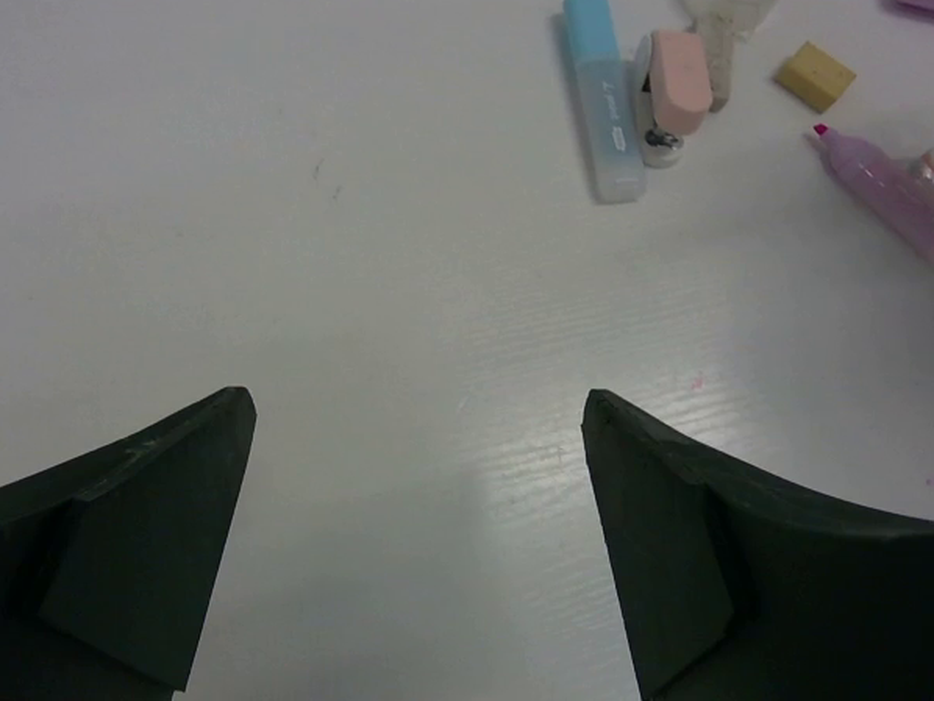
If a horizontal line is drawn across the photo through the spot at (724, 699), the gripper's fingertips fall above it.
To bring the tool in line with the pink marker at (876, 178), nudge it right.
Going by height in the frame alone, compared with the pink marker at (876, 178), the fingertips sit lower.
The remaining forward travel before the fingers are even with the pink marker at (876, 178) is 7 in.
